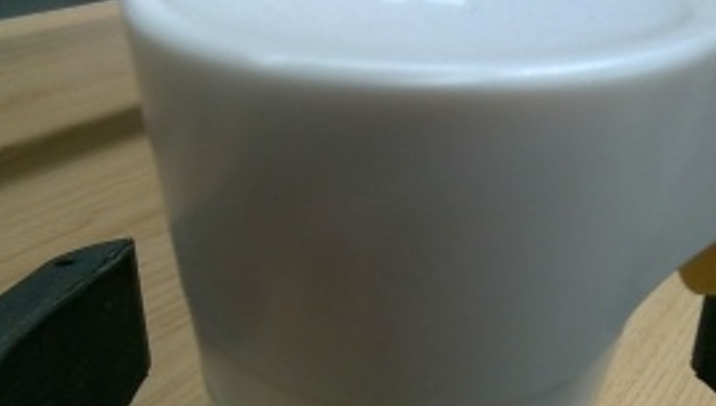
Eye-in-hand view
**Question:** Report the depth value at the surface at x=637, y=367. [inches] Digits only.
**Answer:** 7.2

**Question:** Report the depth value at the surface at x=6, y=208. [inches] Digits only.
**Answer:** 9.8

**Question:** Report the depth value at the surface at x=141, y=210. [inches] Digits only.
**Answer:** 9.9

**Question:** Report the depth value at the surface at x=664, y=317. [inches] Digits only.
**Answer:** 8.0

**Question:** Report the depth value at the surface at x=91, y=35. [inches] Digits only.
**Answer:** 17.6

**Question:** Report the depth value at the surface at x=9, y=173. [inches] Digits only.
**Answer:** 10.8

